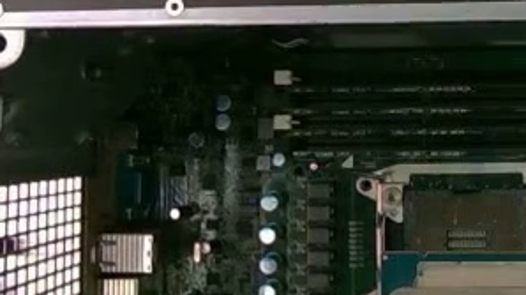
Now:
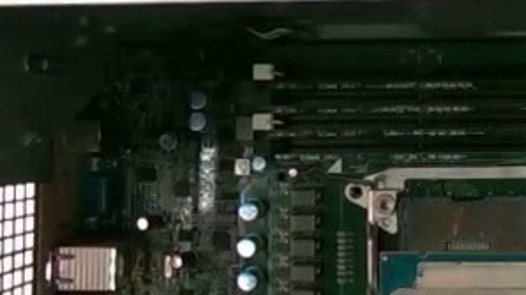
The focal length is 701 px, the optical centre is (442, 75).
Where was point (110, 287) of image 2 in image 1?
[146, 269]
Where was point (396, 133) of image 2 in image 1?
[402, 132]
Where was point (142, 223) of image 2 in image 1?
[174, 213]
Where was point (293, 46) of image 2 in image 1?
[310, 54]
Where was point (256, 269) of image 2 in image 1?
[276, 254]
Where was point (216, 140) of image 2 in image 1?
[239, 139]
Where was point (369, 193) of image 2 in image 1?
[378, 186]
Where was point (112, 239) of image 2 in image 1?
[148, 227]
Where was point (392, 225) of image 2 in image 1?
[399, 215]
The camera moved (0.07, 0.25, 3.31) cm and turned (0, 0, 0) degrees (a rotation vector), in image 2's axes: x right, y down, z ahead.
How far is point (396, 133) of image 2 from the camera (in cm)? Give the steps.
Match in image 1: (402, 132)
Lens distortion: small
Without the rotation = (402, 132) rotated by (0, 0, 0) degrees = (402, 132)
Shift in x = 402 - 396 = 6 px, too small to triangulate
Depth ~ 29.7 cm
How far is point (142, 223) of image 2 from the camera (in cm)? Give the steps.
Match in image 1: (174, 213)
Lens distortion: small
Without the rotation = (174, 213) rotated by (0, 0, 0) degrees = (174, 213)
Shift in x = 174 - 142 = 32 px
Pixels from centre = 174 - 442 = -268 px
Depth = (focal length * move right - pixels from centre * move ahead) / shift = (701 * 0.07 - (-268) * 3.31) / 32 = (49.07 - (-887.08)) / 32 = 936.15 / 32 = 29.3 cm
